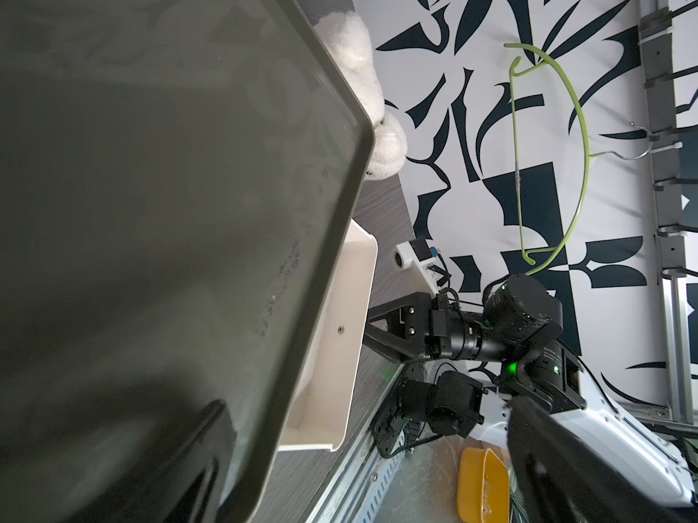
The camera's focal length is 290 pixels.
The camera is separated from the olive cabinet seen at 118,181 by 8.9 cm.
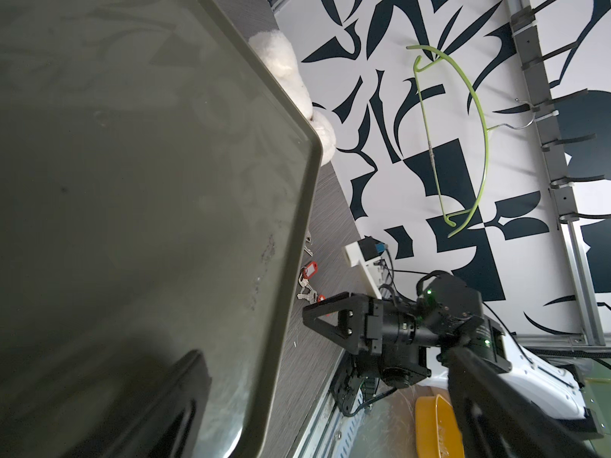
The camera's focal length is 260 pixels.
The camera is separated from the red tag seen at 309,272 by 50.4 cm.
